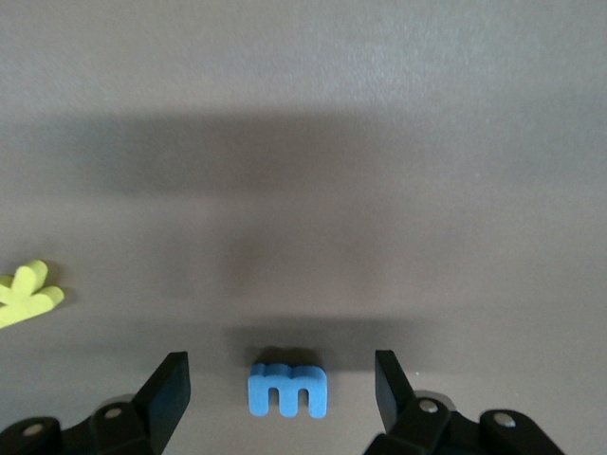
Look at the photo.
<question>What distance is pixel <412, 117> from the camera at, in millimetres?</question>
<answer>136mm</answer>
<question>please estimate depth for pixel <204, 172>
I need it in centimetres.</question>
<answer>14.5cm</answer>
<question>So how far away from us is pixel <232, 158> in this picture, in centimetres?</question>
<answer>14.3cm</answer>
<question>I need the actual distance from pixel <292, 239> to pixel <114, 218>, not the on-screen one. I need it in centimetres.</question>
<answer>7.4cm</answer>
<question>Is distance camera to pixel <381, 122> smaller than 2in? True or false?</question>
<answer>False</answer>
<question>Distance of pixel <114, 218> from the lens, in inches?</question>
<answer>6.0in</answer>
